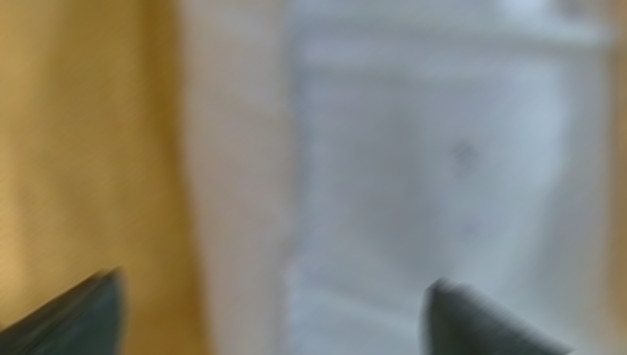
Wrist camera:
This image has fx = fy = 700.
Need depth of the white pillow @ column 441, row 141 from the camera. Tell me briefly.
Approximately 157 millimetres.

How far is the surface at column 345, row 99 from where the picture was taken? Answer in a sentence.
The camera is 161 millimetres from the surface at column 345, row 99.

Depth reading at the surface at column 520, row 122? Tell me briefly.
I'd estimate 153 millimetres.

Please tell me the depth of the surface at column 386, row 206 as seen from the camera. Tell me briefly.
It's 165 millimetres away.

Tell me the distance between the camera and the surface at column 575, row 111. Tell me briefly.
Approximately 152 millimetres.

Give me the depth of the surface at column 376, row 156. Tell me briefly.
Close to 162 millimetres.

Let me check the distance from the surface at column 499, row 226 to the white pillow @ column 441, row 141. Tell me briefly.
It's about 24 millimetres.

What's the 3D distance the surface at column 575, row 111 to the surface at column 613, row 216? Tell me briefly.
Estimated: 25 millimetres.

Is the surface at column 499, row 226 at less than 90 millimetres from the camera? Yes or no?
No.

